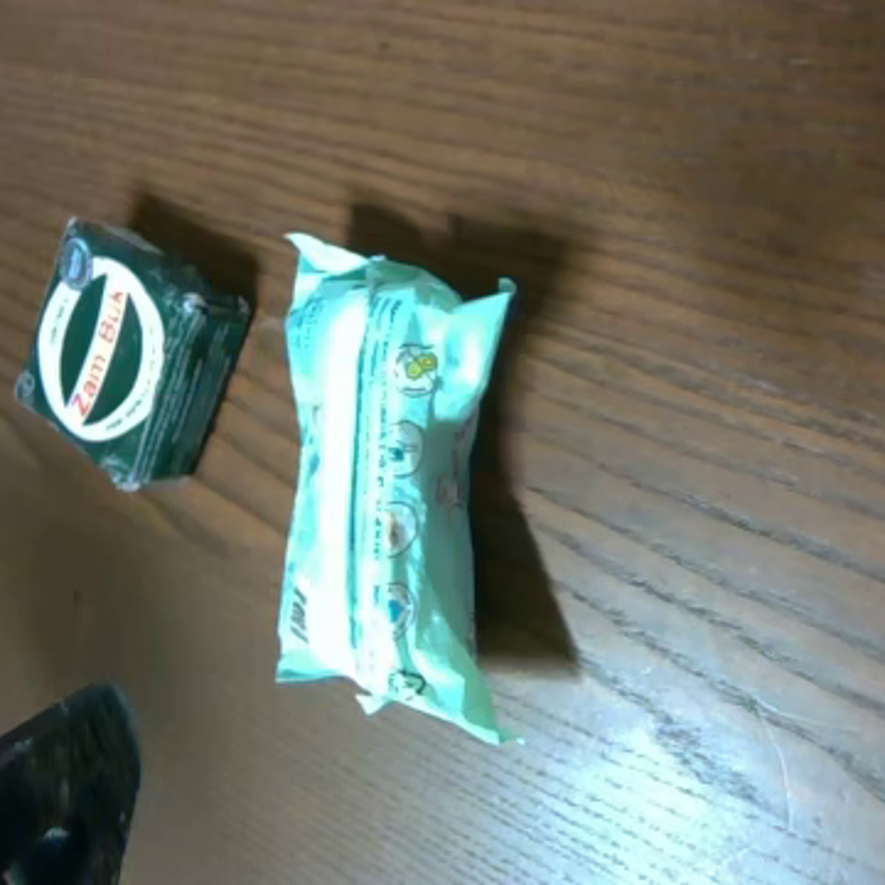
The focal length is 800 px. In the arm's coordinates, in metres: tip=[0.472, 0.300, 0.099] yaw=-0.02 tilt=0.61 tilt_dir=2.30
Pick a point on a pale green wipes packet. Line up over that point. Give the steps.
Pale green wipes packet: at (392, 347)
Going straight down, the gripper lands at: (708, 590)
Gap right in the image ~ -0.058 m
Gap up in the image ~ 0.055 m
Image right, in the arm's axes = (cos(yaw), sin(yaw)) = (cos(-0.02), sin(-0.02)) = (1.000, -0.020)
Image up, in the arm's axes = (-sin(yaw), cos(yaw)) = (0.020, 1.000)
Move = gap right * image right + gap up * image up = -0.058 * (1.000, -0.020) + 0.055 * (0.020, 1.000) = (-0.057, 0.056) m
Goal = tip + move = (0.472, 0.300) + (-0.057, 0.056) = (0.415, 0.356) m
Distance to move = sqrt((-0.057)**2 + 0.056**2) = 0.080 m
Lined up already (within 0.02 m)? 0.080 >= 0.02, so no
